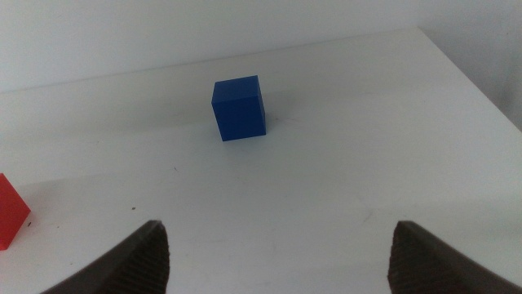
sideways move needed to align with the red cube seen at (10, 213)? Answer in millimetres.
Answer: Approximately 245 millimetres left.
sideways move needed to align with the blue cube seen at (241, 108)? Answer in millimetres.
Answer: Approximately 30 millimetres left.
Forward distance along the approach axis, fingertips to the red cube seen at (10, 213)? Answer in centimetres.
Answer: Something like 20.4 centimetres.
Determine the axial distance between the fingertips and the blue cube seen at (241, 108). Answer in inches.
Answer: About 11.3 inches, forward only.
